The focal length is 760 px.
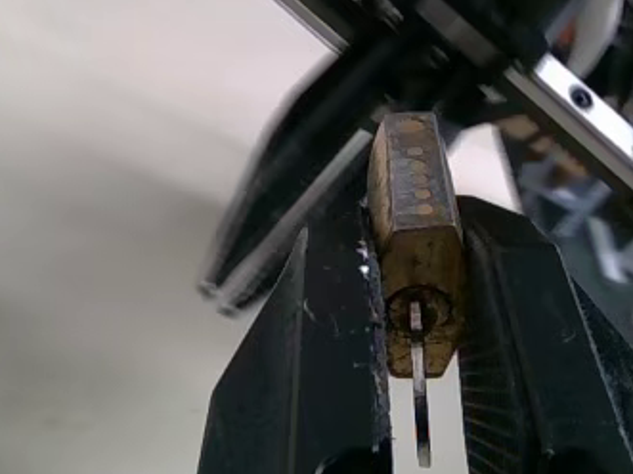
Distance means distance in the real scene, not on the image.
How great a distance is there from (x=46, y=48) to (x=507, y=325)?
25.1 cm

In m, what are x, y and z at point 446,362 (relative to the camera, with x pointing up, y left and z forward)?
(-0.015, -0.016, 0.091)

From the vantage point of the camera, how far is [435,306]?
88 mm

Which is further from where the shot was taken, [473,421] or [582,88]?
[582,88]

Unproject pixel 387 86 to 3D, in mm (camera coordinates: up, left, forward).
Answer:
(30, -14, 146)

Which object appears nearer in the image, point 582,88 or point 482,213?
point 482,213

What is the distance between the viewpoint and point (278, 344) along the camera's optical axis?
0.071 meters

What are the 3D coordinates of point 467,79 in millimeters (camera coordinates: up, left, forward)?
(32, -31, 151)

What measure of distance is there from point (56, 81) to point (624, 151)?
20.0 centimetres

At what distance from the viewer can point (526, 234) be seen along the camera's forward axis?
3.20 inches

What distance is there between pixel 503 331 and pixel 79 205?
0.621ft

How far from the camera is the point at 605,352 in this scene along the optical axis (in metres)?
0.069

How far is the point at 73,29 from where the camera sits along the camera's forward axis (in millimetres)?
292

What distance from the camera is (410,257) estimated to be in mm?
87

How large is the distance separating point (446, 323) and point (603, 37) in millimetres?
105

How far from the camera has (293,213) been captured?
128 millimetres

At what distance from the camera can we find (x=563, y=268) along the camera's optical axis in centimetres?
7.5

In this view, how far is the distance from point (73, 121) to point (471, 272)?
206 mm

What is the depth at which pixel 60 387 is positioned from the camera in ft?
0.628
